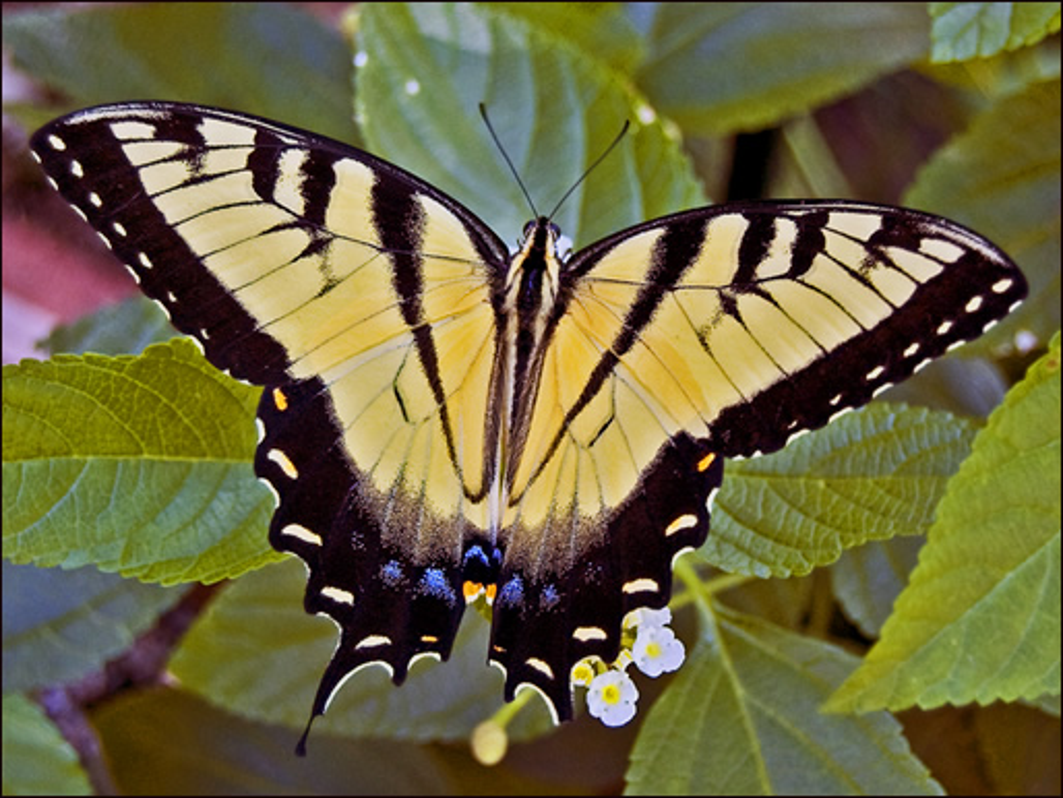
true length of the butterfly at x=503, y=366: 9 centimeters
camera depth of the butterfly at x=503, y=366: 18 centimeters
